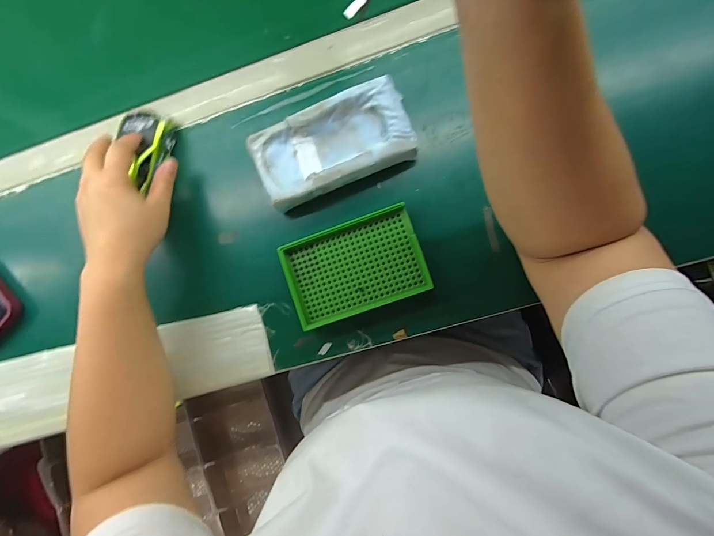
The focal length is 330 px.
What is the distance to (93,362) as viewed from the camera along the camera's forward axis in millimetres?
295

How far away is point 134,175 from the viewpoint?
0.341 metres

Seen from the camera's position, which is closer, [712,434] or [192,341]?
[712,434]

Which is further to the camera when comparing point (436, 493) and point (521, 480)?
point (436, 493)

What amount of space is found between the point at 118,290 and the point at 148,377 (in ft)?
0.307

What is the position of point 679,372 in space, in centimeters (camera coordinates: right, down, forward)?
(17.3, 5.6, 17.5)

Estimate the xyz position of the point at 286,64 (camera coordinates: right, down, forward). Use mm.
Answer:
(-80, -230, 371)

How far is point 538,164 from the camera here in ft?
0.646

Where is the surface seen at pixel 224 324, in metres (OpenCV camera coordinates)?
(-0.148, 0.063, 0.365)

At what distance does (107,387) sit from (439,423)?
0.298 m

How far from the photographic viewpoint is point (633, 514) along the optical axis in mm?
157

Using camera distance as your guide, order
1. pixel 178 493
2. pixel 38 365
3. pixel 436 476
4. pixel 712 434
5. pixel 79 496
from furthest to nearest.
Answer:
pixel 38 365 → pixel 178 493 → pixel 79 496 → pixel 436 476 → pixel 712 434

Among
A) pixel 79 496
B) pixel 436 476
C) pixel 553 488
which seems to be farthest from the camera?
pixel 79 496

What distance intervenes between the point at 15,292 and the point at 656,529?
61.8 cm

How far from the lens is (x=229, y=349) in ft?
1.199

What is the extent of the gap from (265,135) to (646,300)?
0.341 meters

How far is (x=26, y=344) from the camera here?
412 mm

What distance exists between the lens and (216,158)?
383 mm

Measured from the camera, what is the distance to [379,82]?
32.1cm

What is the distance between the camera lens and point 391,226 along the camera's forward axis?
0.335 metres

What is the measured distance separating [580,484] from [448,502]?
0.265ft

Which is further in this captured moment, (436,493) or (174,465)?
(174,465)

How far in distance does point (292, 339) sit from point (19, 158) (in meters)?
0.421
